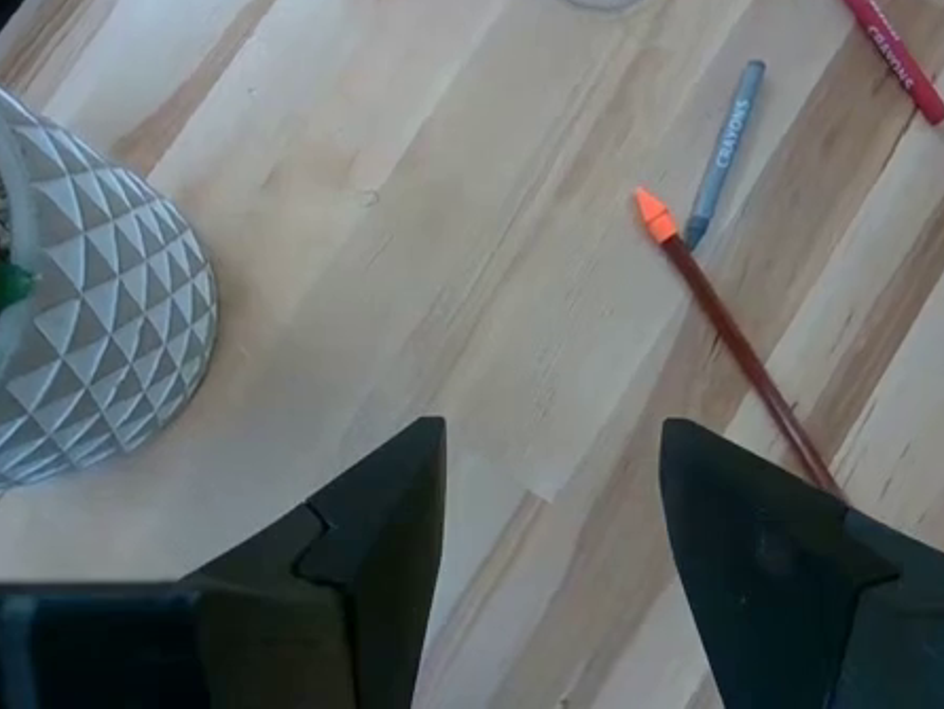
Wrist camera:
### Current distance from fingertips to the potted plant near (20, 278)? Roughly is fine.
approximately 14 cm

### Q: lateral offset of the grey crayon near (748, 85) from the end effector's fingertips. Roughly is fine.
10 cm right

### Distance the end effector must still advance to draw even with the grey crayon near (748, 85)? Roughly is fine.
approximately 22 cm

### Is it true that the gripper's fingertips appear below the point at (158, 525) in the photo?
no

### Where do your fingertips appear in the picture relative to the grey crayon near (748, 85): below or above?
below

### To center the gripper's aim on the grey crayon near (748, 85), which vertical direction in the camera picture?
up

